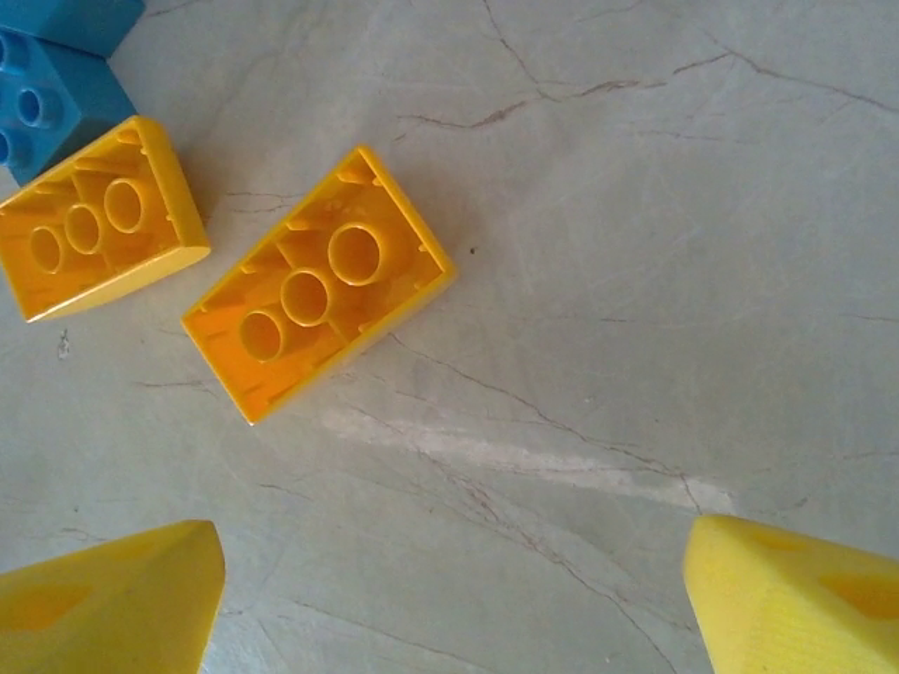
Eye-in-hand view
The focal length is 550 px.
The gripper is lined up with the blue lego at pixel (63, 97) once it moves 9.6 centimetres left and 6.6 centimetres up.
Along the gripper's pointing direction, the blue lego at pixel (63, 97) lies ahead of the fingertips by 8.0 centimetres.
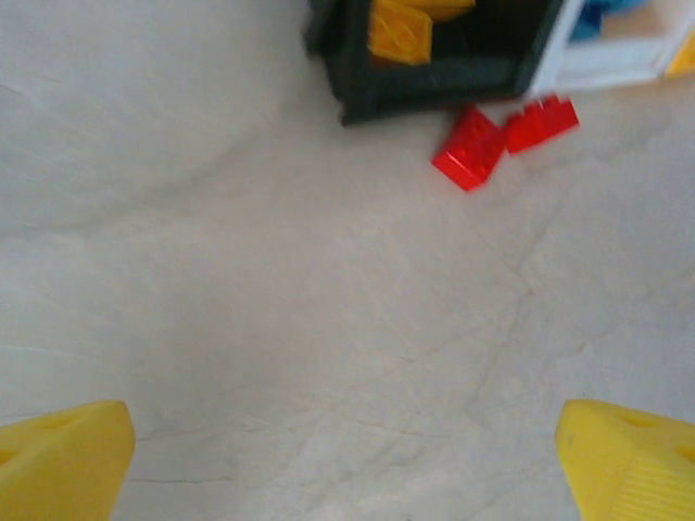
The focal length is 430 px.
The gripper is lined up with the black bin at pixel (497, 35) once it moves 9.3 centimetres right and 8.3 centimetres up.
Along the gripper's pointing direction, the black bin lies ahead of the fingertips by 21.7 centimetres.
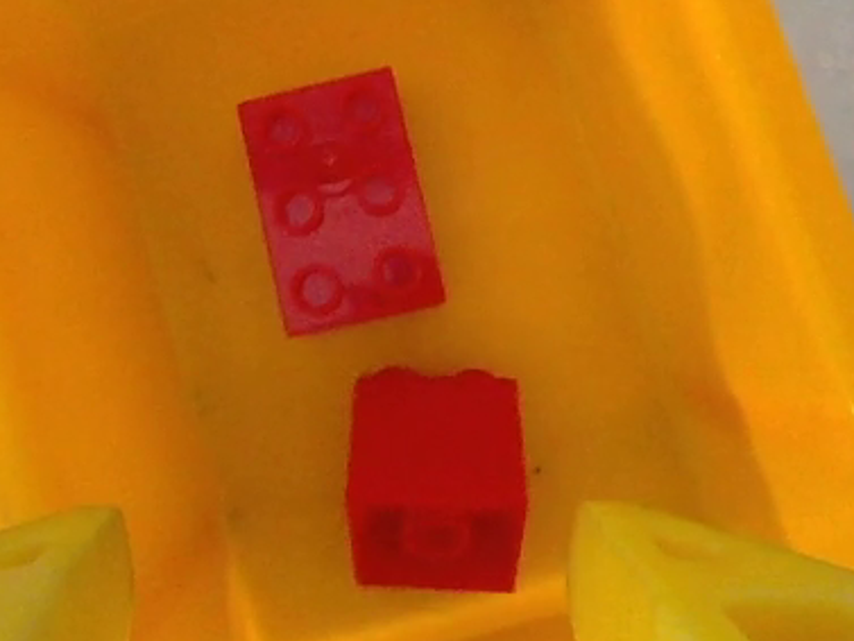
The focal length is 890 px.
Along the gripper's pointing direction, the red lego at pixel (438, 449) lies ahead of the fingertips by 6.1 centimetres.
